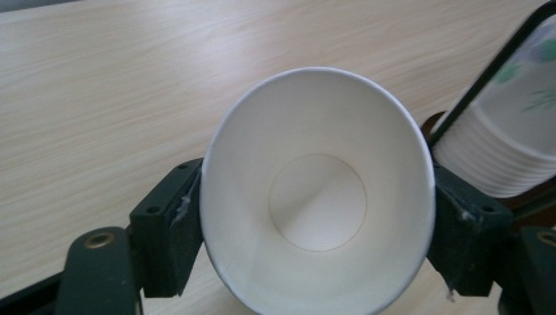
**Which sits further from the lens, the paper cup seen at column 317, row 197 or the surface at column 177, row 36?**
The surface at column 177, row 36 is the more distant one.

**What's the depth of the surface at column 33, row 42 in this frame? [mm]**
It's 253mm away.

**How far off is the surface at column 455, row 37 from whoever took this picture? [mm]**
It's roughly 328mm from the lens.

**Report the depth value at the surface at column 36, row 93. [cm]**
Roughly 22.1cm.

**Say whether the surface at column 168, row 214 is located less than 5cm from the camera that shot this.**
no

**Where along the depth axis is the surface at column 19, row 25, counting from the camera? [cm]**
Its depth is about 26.3cm.

